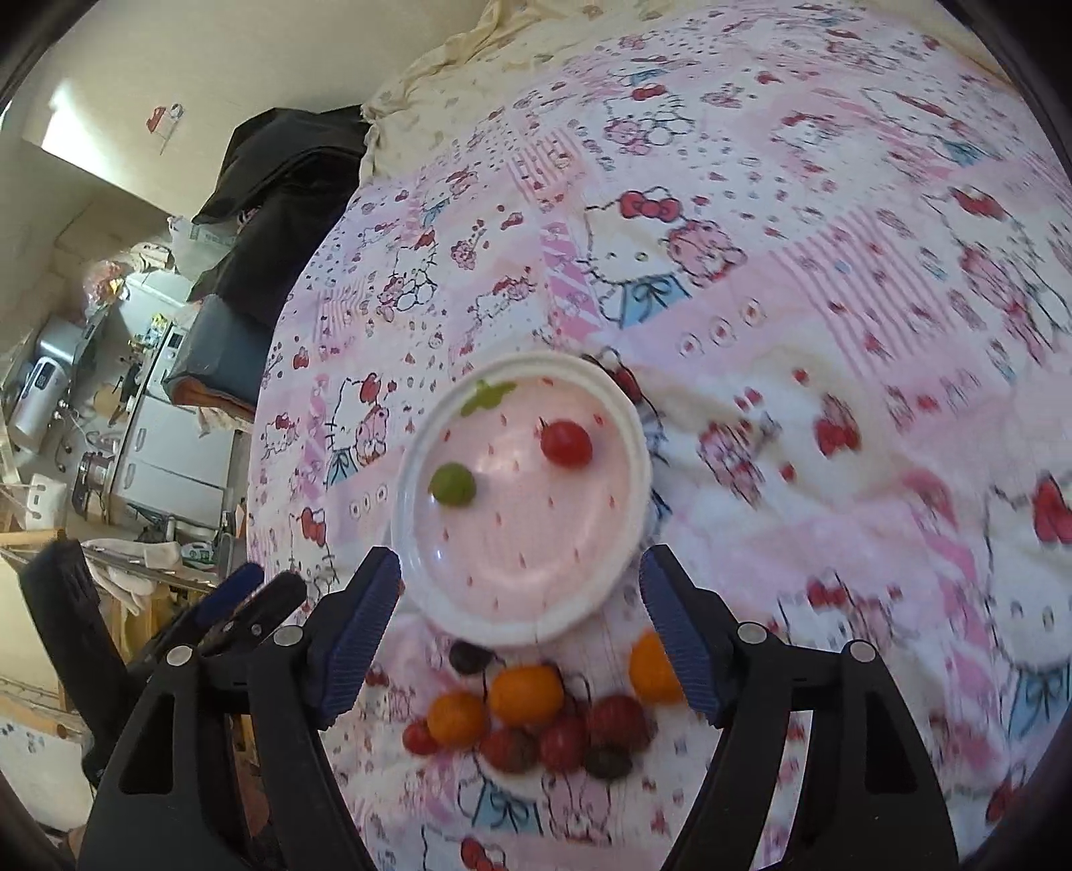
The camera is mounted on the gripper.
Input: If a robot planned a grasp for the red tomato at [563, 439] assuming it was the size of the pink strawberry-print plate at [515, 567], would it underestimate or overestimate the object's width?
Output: overestimate
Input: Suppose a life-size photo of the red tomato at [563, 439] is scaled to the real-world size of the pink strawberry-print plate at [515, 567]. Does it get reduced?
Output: no
